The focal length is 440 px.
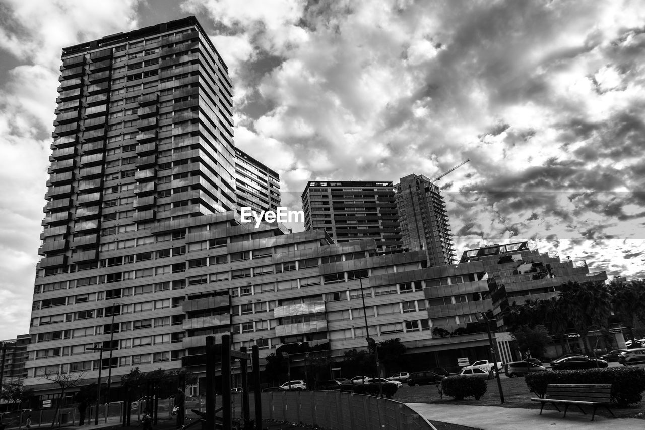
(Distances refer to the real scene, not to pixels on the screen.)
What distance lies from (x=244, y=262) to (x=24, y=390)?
140ft

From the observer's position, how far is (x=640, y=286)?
240ft

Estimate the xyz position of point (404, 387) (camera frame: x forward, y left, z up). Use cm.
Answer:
(4431, -824, -1740)

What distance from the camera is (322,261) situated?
77.0 meters

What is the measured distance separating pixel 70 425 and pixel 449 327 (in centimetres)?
5169

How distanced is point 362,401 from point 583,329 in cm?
6451

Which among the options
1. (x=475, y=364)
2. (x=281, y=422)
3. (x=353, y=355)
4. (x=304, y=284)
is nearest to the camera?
(x=281, y=422)

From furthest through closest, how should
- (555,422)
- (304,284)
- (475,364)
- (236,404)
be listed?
(304,284), (475,364), (236,404), (555,422)

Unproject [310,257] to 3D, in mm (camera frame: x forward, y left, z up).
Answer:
(77250, 2078, -7518)

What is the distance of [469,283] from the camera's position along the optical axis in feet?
230

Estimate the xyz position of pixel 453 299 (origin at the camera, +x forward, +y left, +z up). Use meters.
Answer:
(70.19, -20.85, -13.50)

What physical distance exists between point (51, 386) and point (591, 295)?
9028cm

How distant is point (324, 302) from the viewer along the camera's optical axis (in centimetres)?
7362

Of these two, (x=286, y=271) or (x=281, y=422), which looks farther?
(x=286, y=271)

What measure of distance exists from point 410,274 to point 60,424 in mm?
51854

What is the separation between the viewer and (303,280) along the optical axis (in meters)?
76.6

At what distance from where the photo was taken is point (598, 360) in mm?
39250

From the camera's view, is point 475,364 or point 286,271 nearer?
point 475,364

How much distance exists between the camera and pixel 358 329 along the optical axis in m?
71.9

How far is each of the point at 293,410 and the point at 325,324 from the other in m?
50.7

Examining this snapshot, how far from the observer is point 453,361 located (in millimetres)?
68438

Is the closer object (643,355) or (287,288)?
(643,355)

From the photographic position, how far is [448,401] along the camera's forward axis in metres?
23.2
